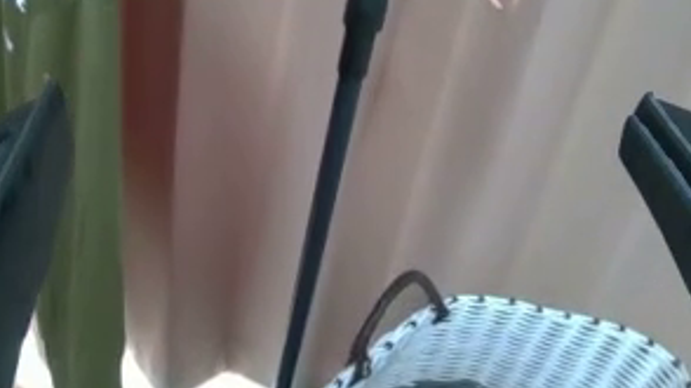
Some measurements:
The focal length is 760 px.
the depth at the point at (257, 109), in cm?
It's 93.0 cm away.
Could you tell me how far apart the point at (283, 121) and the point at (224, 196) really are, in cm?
Around 14.7 cm.
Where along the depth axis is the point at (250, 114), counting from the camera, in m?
Roughly 0.935 m from the viewpoint.
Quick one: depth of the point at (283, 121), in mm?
About 944 mm.
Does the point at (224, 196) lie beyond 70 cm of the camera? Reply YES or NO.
YES
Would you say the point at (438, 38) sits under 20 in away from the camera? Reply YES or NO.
NO
